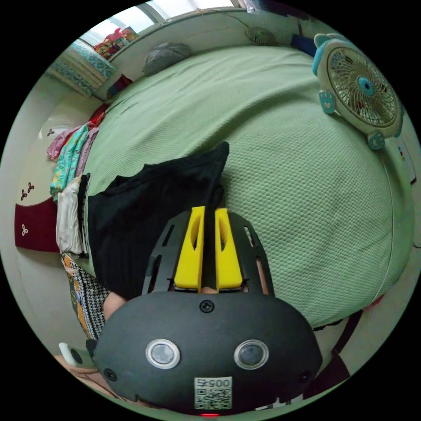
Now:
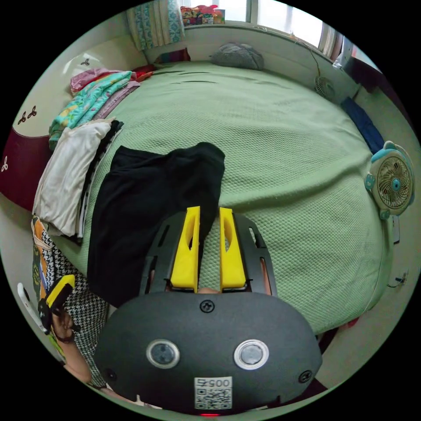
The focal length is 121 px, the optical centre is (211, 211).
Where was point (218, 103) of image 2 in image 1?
[131, 127]
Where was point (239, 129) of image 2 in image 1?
[136, 145]
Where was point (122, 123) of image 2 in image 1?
[89, 174]
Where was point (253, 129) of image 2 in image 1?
[144, 138]
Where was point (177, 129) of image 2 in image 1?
[109, 167]
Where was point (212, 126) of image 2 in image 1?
[123, 154]
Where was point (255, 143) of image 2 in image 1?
[144, 150]
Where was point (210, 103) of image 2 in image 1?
[127, 130]
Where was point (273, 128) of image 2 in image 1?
[160, 124]
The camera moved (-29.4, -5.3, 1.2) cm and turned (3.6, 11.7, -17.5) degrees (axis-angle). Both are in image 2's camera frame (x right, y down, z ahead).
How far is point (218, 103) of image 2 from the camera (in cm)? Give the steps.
Same point in image 1: (131, 127)
Lens distortion: too large to triangulate
Depth ≈ 30.5 cm
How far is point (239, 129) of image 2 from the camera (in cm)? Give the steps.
Same point in image 1: (136, 145)
Lens distortion: too large to triangulate
Depth ≈ 26.2 cm
